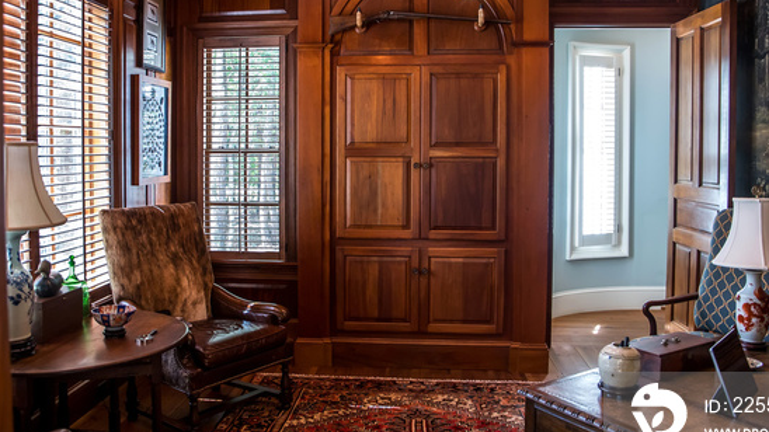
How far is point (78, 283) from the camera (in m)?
3.039
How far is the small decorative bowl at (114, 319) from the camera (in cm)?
280.7
